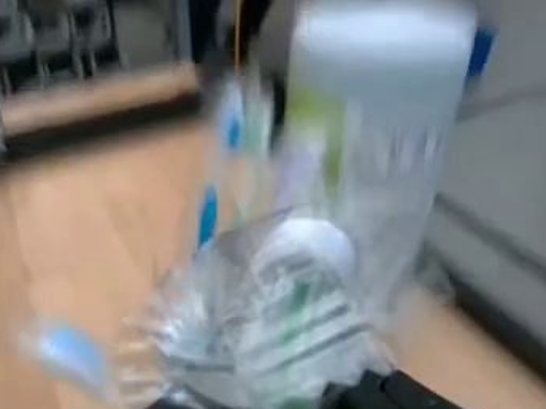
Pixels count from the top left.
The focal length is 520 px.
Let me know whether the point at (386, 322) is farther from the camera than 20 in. no
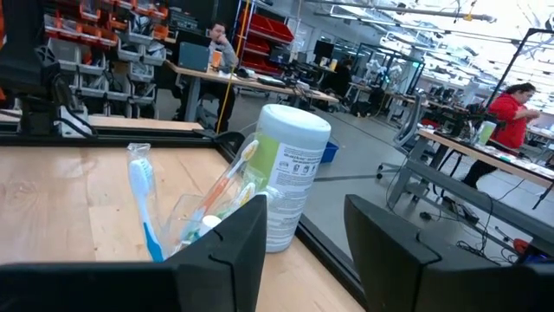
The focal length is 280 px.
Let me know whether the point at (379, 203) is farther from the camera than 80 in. yes
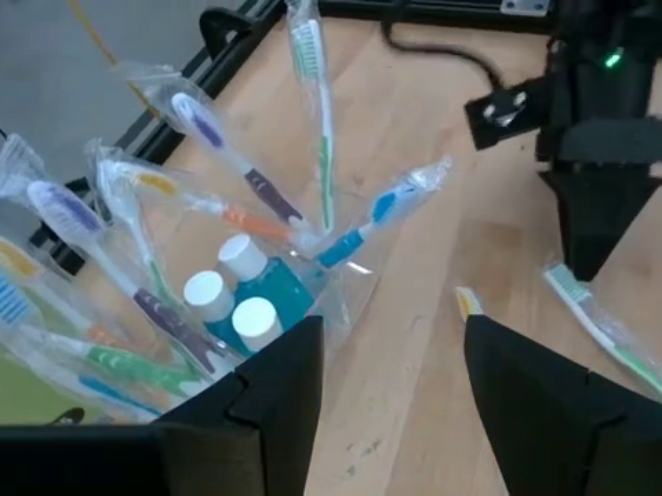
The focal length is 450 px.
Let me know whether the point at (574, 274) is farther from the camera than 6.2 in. yes
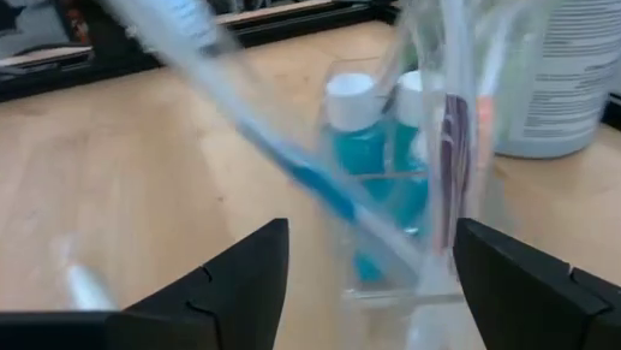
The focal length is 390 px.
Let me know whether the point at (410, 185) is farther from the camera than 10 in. no
